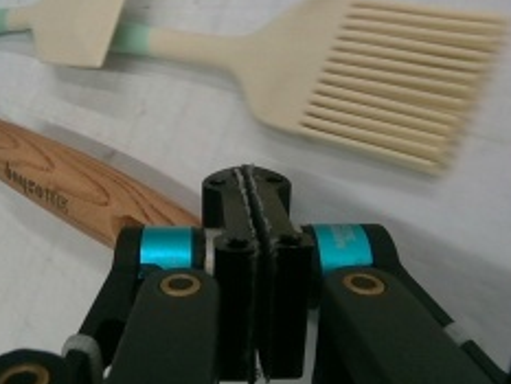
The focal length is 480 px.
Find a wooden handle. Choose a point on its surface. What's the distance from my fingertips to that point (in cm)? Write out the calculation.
Where the fingertips would meet: pixel (230, 225), depth ≈ 11.2 cm
Wooden handle: pixel (104, 202), depth ≈ 11.5 cm
Ahead = object depth - fingertip depth = 11.5 - 11.2 = 0.3 cm
Right of the fingertips ≈ -3.0 cm
Down from the fingertips ≈ -0.5 cm
Straight-line distance = √(ahead² + right² + down²) = √(0.3² + (-3.0)² + (-0.5)²) = 3.1 cm
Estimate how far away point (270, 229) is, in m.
0.068
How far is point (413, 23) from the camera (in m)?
0.088
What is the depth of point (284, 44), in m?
0.108
